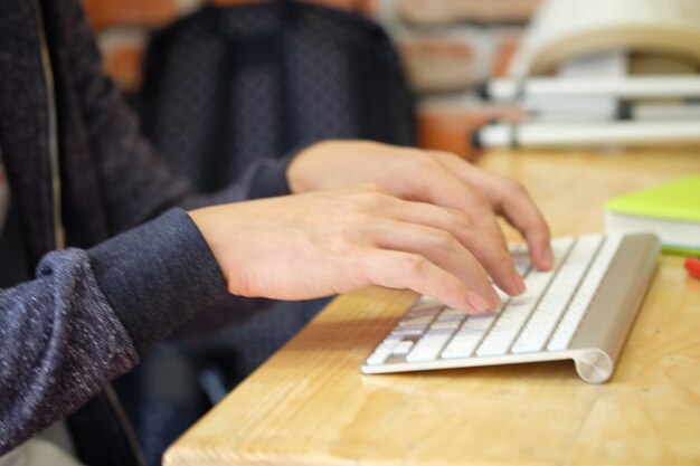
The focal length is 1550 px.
Which is the closer of the two, the white keyboard or the green notebook?
The white keyboard.
how far between the white keyboard @ [535, 315] and the green notebook @ [661, 214]
Round it.
0.20 metres.
